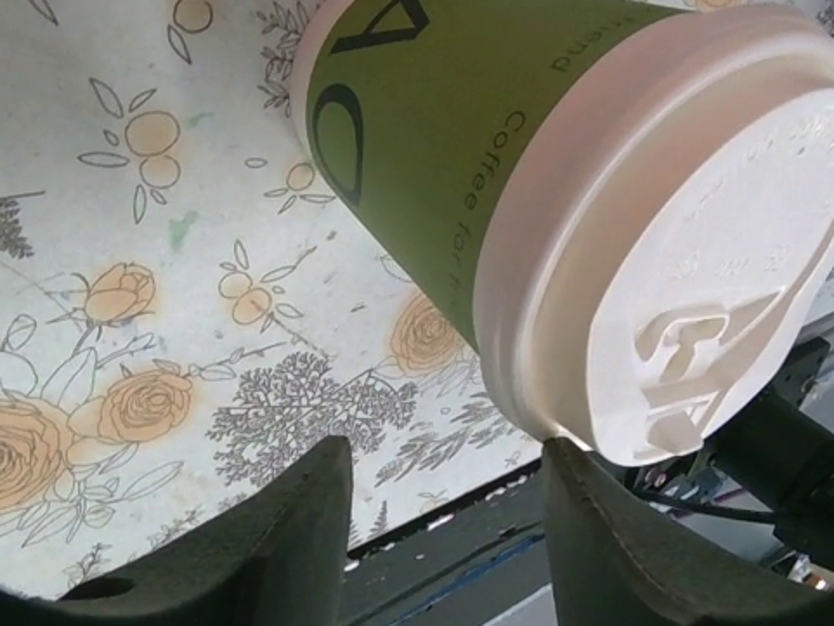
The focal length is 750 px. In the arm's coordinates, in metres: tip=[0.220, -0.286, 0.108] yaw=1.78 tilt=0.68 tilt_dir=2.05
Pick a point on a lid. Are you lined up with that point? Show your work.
Lid: at (684, 200)
Going straight down, the gripper lands at: (238, 236)
Gap right in the picture ≈ 0.025 m
Gap up in the picture ≈ 0.057 m
Picture right, in the arm's axes = (cos(yaw), sin(yaw)) = (cos(1.78), sin(1.78)) = (-0.208, 0.978)
Picture up, in the arm's axes = (-sin(yaw), cos(yaw)) = (-0.978, -0.208)
Move = gap right × picture right + gap up × picture up = 0.025 × (-0.208, 0.978) + 0.057 × (-0.978, -0.208) = (-0.061, 0.013) m
New position = tip + move = (0.220, -0.286) + (-0.061, 0.013) = (0.159, -0.273) m
Distance to move = √((-0.061)² + 0.013²) = 0.062 m
Lined up (within 0.02 m)? 0.062 ≥ 0.02, so no
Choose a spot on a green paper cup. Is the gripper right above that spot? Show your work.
Green paper cup: at (595, 156)
Going straight down, the gripper lands at: (238, 236)
Gap right in the picture ≈ 0.016 m
Gap up in the picture ≈ 0.062 m
Picture right, in the arm's axes = (cos(yaw), sin(yaw)) = (cos(1.78), sin(1.78)) = (-0.208, 0.978)
Picture up, in the arm's axes = (-sin(yaw), cos(yaw)) = (-0.978, -0.208)
Move = gap right × picture right + gap up × picture up = 0.016 × (-0.208, 0.978) + 0.062 × (-0.978, -0.208) = (-0.064, 0.003) m
New position = tip + move = (0.220, -0.286) + (-0.064, 0.003) = (0.156, -0.283) m
Distance to move = √((-0.064)² + 0.003²) = 0.064 m
Lined up (within 0.02 m)? 0.064 ≥ 0.02, so no
